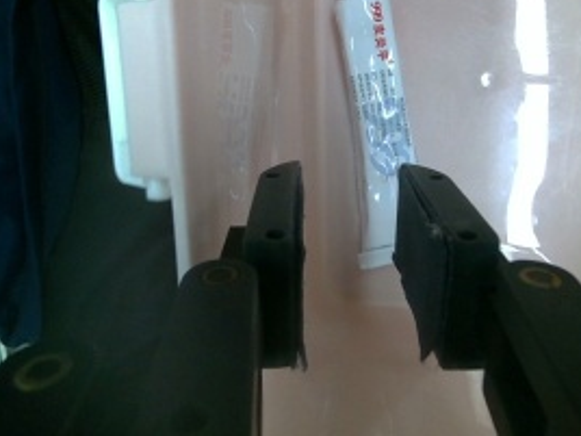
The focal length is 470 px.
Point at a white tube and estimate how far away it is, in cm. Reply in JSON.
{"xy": [376, 100], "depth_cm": 18.6}
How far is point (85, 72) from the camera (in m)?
0.294
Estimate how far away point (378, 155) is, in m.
0.192
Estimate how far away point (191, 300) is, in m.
0.066
